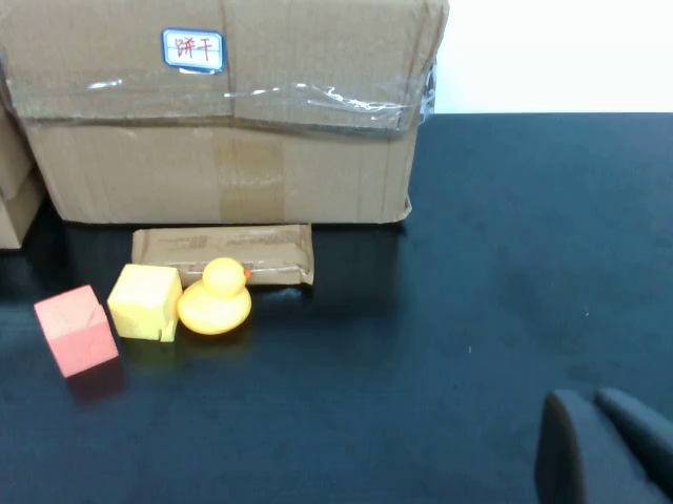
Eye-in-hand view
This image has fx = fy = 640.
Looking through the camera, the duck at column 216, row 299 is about 43.1cm away.
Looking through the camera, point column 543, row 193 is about 56.8cm away.
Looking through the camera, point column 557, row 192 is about 57.1cm away.
